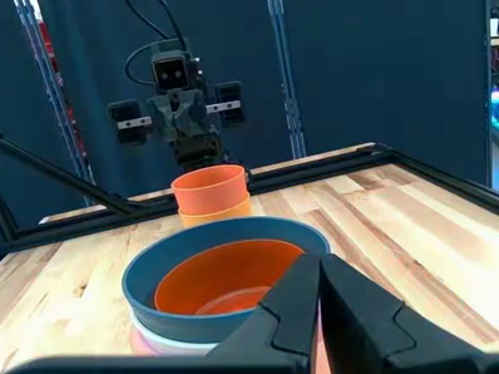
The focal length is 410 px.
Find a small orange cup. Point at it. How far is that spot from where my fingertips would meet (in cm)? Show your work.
Where the fingertips would meet: at (321, 274), depth ~ 10.9 cm
Small orange cup: at (210, 190), depth ~ 40.1 cm
Ahead = object depth - fingertip depth = 40.1 - 10.9 = 29.2 cm
Right of the fingertips ~ -8.1 cm
Down from the fingertips ~ -3.3 cm
Total distance = sqrt(ahead**2 + right**2 + down**2) = sqrt(29.2**2 + (-8.1)**2 + (-3.3)**2) = 30.5 cm
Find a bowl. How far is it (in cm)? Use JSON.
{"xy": [181, 328], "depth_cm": 24.2}
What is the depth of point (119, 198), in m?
0.749
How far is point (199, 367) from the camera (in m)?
0.034
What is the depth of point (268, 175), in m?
0.806
